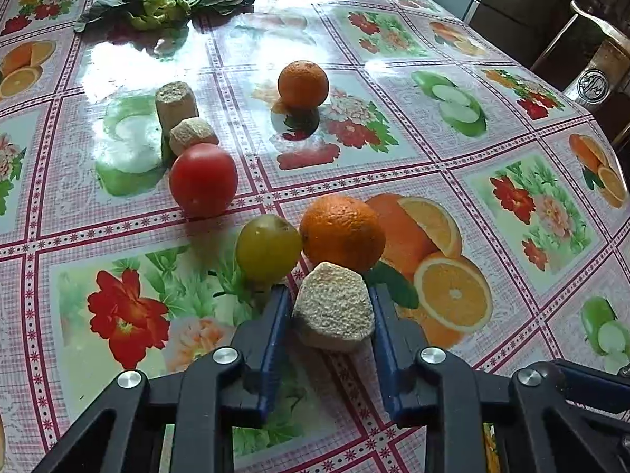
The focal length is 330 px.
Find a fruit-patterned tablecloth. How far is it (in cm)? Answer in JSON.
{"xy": [528, 191], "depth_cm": 21.9}
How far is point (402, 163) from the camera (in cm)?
20.6
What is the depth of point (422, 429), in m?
0.110
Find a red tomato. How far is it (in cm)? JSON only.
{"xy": [203, 178], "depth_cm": 13.0}
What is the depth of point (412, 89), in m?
0.263
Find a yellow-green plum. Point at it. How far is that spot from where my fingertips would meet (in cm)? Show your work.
Where the fingertips would meet: pixel (327, 294), depth ≈ 13.1 cm
Yellow-green plum: pixel (268, 247), depth ≈ 11.8 cm
Ahead = object depth − fingertip depth = 11.8 − 13.1 = -1.3 cm
Right of the fingertips ≈ -2.2 cm
Down from the fingertips ≈ -2.1 cm
Total distance = √(ahead² + right² + down²) = √((-1.3)² + (-2.2)² + (-2.1)²) = 3.3 cm
